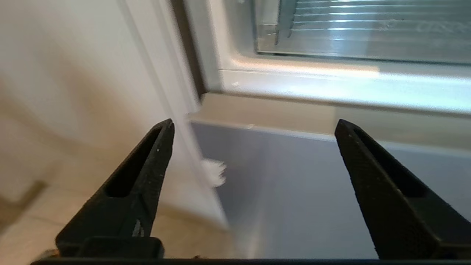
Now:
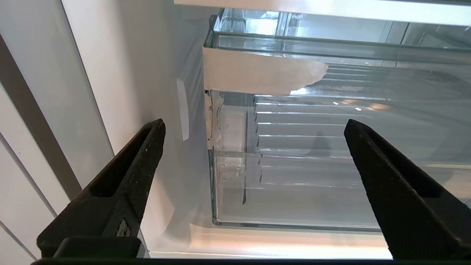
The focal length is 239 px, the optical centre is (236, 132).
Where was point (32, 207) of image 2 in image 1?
[163, 47]
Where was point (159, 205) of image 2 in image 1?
[226, 36]
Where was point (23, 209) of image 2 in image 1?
[159, 49]
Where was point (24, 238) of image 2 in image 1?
[157, 73]
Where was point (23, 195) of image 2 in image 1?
[160, 38]
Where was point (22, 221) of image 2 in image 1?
[157, 58]
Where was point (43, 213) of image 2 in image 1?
[168, 52]
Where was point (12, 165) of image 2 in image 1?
[156, 16]
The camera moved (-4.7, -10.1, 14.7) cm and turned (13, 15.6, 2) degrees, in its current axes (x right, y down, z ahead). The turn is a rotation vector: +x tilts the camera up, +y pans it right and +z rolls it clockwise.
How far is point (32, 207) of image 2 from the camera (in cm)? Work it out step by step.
Match in image 1: (163, 47)
Lens distortion: small
Corrected for the turn = (163, 47) rotated by (-13, -15.6, -2) degrees = (87, 102)
Disparity in y = 102 - 207 = -105 px
Pixels from centre = 102 - 132 = -30 px
Depth = (focal length * move down - pixels from centre * move ahead) / disparity = (239 * (-10.1) - (-30) * 14.7) / (-105) = (-2413.9 - (-441)) / (-105) = -1972.9 / (-105) = 18.8 cm
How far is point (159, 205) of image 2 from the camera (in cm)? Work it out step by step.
Match in image 1: (226, 36)
Lens distortion: small
Corrected for the turn = (226, 36) rotated by (-13, -15.6, -2) degrees = (158, 93)
Disparity in y = 93 - 205 = -112 px
Pixels from centre = 93 - 132 = -39 px
Depth = (focal length * move down - pixels from centre * move ahead) / disparity = (239 * (-10.1) - (-39) * 14.7) / (-112) = (-2413.9 - (-573.3)) / (-112) = -1840.6 / (-112) = 16.4 cm
